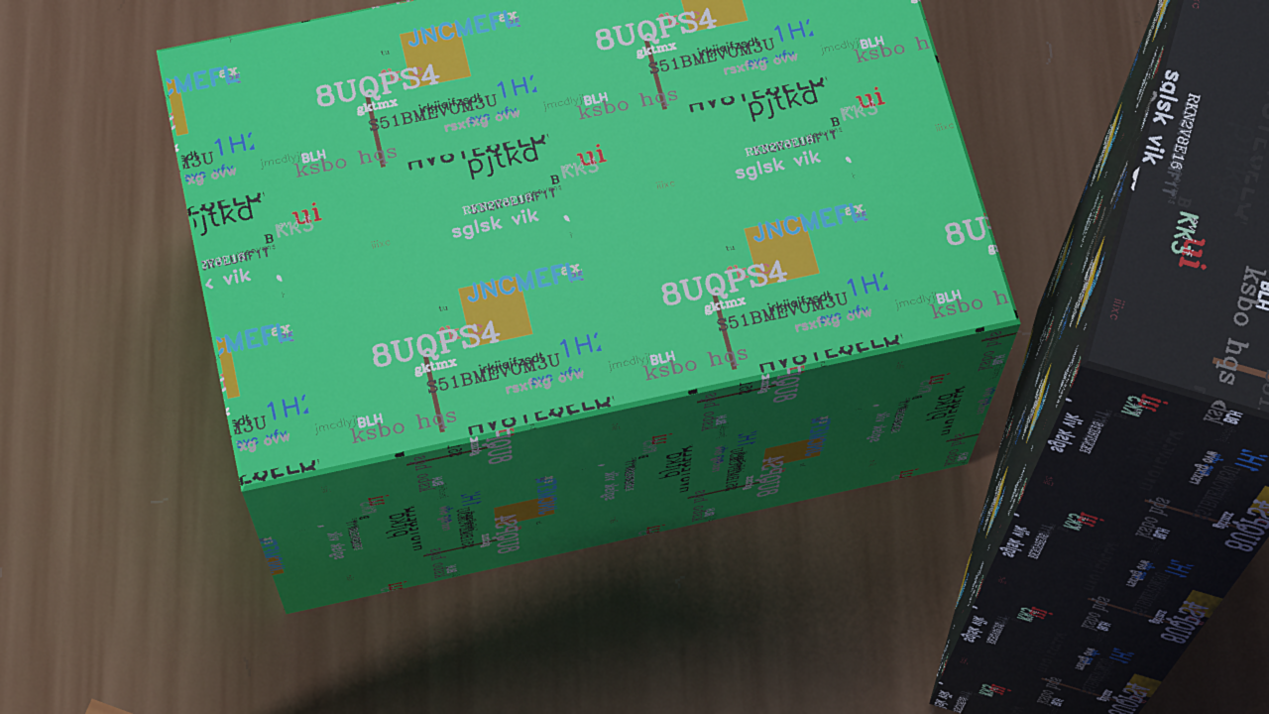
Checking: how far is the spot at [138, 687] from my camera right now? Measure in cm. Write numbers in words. fifty-eight centimetres
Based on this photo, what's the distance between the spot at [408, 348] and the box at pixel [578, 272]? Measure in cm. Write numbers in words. four centimetres
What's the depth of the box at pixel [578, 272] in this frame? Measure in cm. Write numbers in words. fifty-three centimetres
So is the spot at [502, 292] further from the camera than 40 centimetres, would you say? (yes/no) yes
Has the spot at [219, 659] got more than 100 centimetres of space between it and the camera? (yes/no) no
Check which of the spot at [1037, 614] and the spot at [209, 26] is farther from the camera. the spot at [209, 26]
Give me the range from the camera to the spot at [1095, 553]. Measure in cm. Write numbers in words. forty-seven centimetres
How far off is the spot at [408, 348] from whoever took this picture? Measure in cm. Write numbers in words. fifty-two centimetres
